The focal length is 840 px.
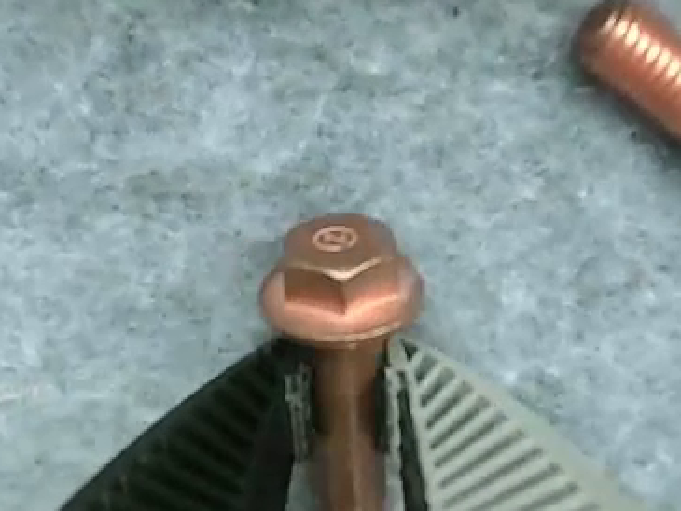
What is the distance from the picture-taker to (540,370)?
0.119 metres

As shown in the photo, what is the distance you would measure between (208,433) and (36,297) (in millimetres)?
33

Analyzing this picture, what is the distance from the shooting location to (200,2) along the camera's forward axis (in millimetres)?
99

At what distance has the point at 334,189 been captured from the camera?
108mm

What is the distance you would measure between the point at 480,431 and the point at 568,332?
23 millimetres

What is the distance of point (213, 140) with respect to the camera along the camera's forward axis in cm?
10.6

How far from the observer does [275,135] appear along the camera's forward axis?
0.106 metres

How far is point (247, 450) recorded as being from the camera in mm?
103

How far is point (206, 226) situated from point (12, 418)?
44mm

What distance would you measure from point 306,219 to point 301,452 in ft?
0.107

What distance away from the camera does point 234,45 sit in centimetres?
10.1

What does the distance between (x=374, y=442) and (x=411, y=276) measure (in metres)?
0.027

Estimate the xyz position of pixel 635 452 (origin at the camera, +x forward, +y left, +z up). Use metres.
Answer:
(0.124, -0.044, -0.029)

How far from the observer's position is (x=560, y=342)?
117mm

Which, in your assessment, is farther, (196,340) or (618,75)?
(196,340)

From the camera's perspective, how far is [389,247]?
0.343 feet

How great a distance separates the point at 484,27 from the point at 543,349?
0.046 m

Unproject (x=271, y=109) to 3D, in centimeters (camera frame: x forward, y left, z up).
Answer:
(10.4, 0.9, 1.8)

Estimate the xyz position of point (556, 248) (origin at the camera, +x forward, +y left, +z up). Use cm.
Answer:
(11.0, -2.9, 0.1)

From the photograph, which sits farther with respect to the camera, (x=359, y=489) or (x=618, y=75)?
(x=359, y=489)
